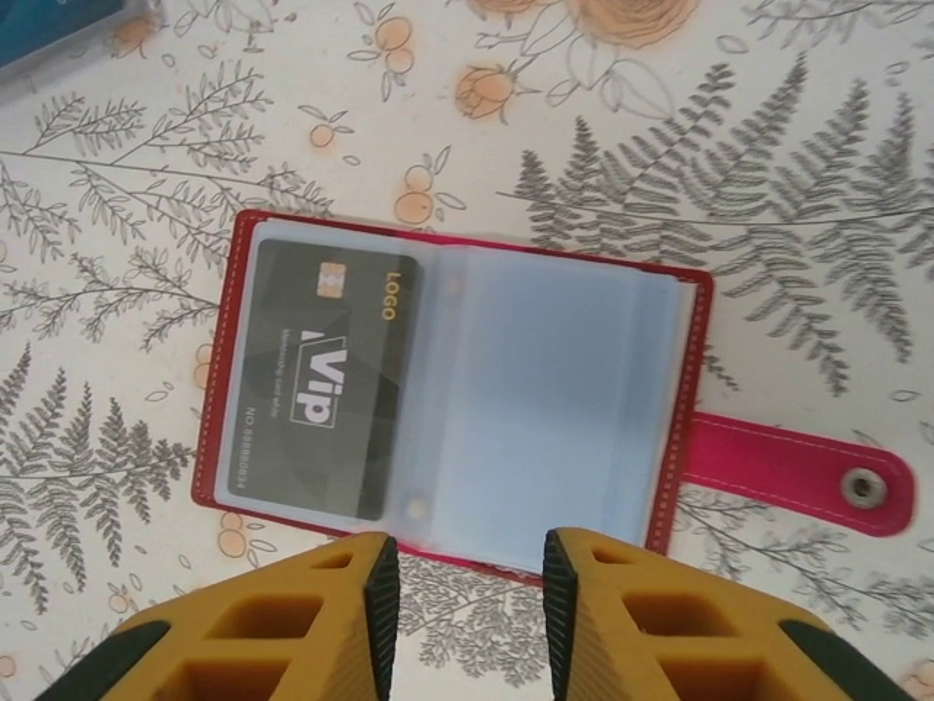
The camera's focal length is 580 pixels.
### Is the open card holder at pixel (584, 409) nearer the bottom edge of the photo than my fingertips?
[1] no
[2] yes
1

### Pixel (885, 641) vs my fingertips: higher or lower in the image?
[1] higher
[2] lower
2

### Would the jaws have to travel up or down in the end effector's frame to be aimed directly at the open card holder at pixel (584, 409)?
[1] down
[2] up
1

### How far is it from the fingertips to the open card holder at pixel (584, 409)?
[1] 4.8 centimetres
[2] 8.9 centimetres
2

